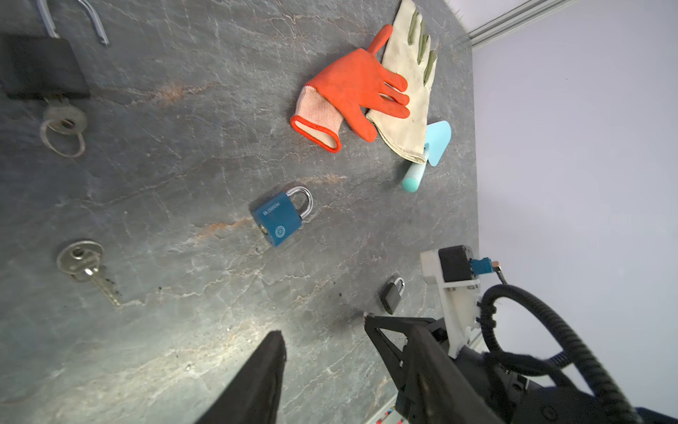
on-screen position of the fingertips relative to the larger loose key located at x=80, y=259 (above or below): Below.
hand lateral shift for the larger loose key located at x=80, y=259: Left: 15.6 cm.
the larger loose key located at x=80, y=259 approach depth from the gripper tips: 5.5 cm.
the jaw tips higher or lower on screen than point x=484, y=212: Lower.
